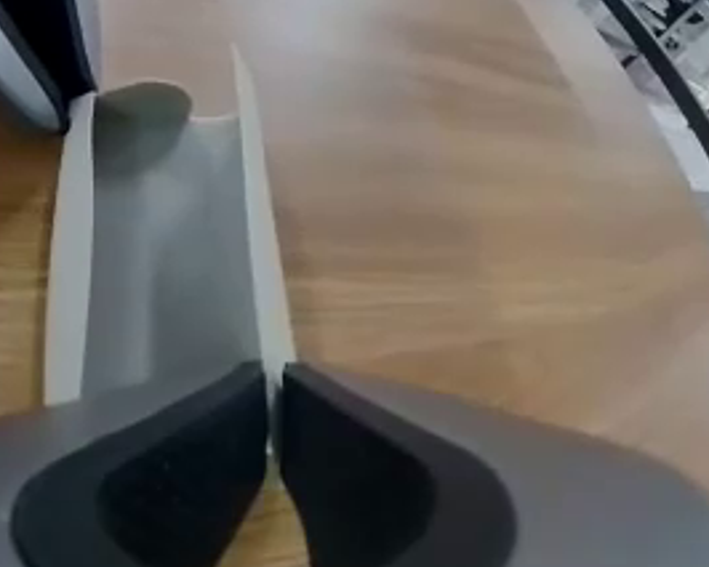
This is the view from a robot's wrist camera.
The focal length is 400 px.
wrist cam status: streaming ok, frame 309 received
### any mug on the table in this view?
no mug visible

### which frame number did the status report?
frame 309

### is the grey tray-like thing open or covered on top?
It's open on top, with the inside visible.

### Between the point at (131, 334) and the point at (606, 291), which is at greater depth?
As for the point at (131, 334) and the point at (606, 291), the farther away is the point at (606, 291).

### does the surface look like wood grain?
Yes, it has a light brown wood-grain look.

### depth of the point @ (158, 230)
Seen from the camera, the point @ (158, 230) lies at a depth of 15.1 cm.

